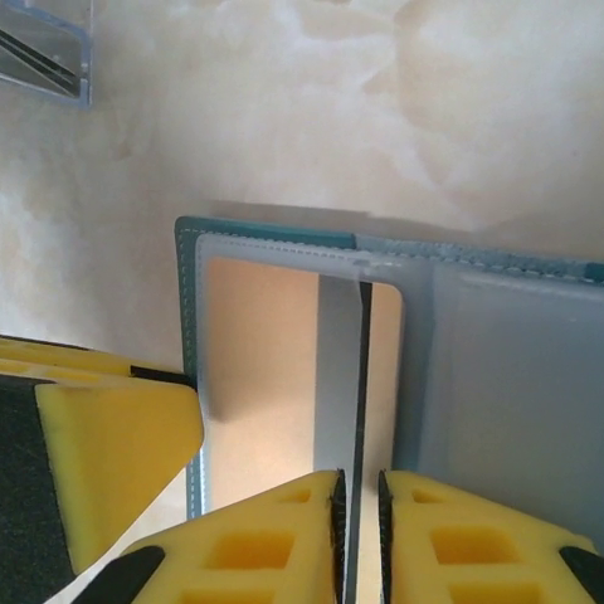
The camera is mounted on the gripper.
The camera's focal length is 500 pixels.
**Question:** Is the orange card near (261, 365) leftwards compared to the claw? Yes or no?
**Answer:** yes

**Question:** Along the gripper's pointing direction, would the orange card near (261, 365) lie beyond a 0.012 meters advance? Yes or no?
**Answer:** yes

